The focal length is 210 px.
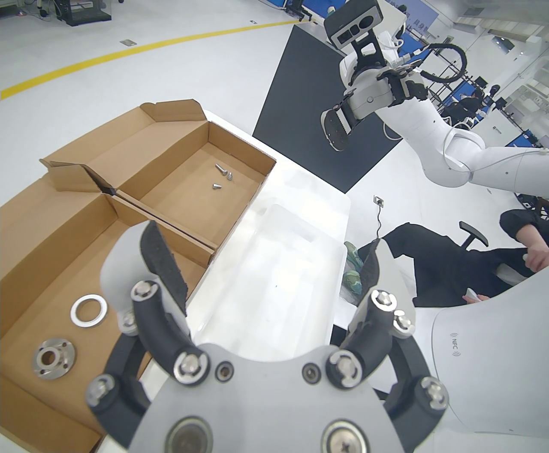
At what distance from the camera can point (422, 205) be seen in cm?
240.9

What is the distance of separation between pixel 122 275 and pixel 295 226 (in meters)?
0.417

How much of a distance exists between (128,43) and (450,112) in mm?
5781

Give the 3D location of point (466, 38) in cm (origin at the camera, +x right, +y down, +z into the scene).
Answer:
(491.7, -471.0, 433.0)

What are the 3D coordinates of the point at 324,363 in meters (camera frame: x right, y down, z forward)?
(0.017, 0.040, 0.060)

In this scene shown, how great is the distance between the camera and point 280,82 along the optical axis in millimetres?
1058

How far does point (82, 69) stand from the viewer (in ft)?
5.023

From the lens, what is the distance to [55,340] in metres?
0.276

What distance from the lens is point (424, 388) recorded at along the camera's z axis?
63mm

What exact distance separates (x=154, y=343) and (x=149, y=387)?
13.18 inches

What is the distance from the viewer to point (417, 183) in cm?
264.6

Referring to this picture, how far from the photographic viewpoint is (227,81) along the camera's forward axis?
2.220 m

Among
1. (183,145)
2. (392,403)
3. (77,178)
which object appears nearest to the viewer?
(392,403)

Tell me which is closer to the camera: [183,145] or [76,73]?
[183,145]

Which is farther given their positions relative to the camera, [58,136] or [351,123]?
[58,136]

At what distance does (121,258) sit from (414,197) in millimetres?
3007

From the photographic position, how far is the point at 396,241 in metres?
1.154

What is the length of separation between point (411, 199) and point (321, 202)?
2330 mm

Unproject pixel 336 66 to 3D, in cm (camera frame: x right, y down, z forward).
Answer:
(31.8, -75.3, 91.6)

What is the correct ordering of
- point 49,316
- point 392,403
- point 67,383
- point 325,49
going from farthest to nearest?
point 325,49, point 49,316, point 67,383, point 392,403

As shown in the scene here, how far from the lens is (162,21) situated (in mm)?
2403

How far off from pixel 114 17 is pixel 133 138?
304.9 cm

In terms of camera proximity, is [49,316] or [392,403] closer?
[392,403]
